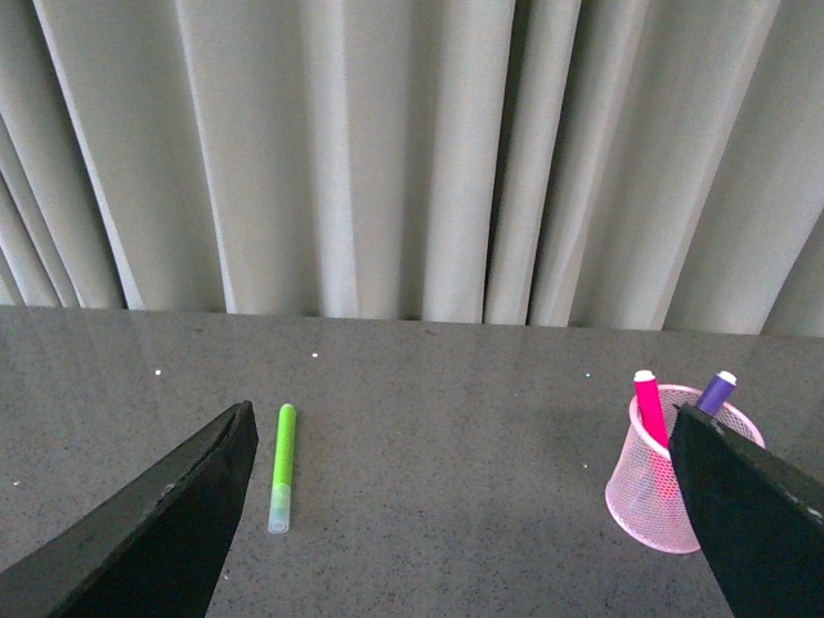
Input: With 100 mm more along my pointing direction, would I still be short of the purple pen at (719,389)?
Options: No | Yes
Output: Yes
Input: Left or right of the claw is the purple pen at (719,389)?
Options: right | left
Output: right
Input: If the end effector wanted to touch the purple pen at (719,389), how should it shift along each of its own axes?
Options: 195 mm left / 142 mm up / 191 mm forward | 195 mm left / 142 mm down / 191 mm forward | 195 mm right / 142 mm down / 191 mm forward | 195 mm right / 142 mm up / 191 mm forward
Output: 195 mm right / 142 mm down / 191 mm forward
